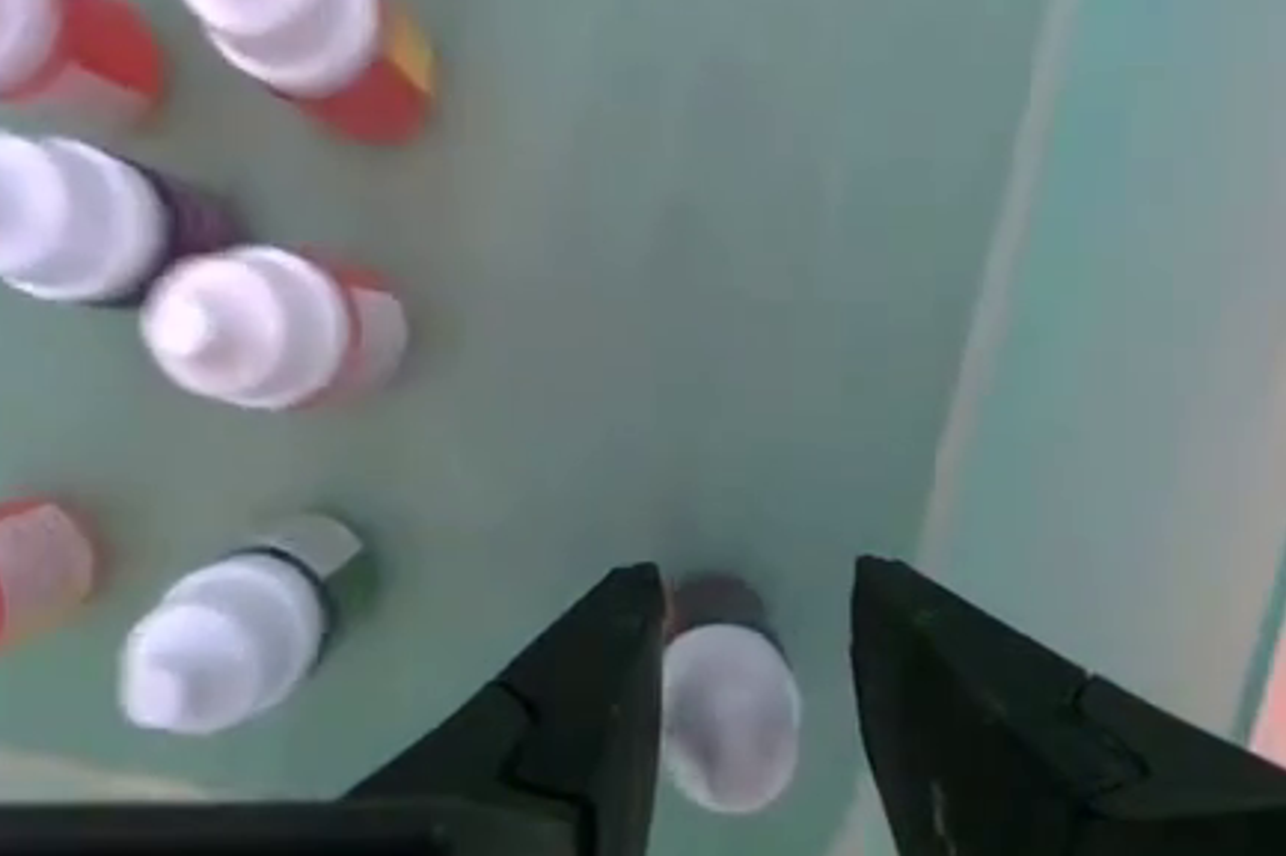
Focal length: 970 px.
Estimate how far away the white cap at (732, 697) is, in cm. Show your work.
Real size ~ 2.1 cm
Edges: (732, 625), (732, 812)
Apparent size = 812 - 625 = 187 px
Distance from the camera = focal length * real size / apparent size = 970 * 2.1 / 187 = 10.9 cm
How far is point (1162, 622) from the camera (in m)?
0.146
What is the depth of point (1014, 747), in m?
0.066
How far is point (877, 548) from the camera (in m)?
0.148
